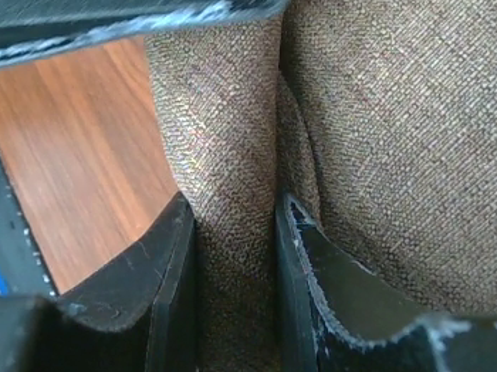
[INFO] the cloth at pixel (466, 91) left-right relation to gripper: right
